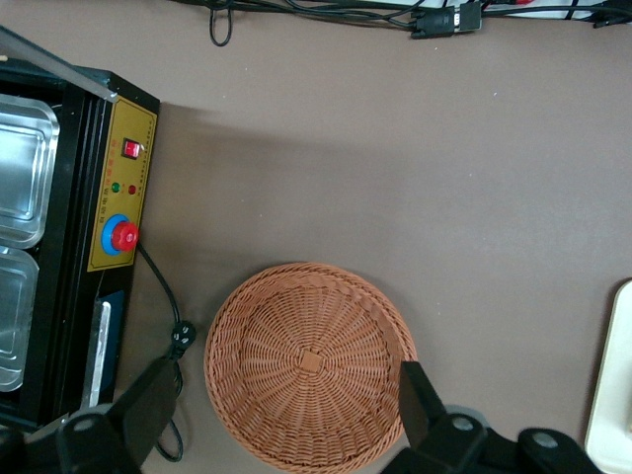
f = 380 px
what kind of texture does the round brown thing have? a woven wicker texture
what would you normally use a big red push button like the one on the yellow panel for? it's normally pressed to stop a machine quickly in an emergency.
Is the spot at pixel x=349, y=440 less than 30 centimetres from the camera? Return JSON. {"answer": false}
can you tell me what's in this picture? a round wicker basket sits on a plain greyish-beige surface, with a black machine with a yellow control panel on the left, cables along the top and part of a white object on the right.
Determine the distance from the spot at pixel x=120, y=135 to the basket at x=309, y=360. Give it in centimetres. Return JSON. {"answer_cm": 39.5}
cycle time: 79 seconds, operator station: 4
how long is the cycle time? 79 seconds
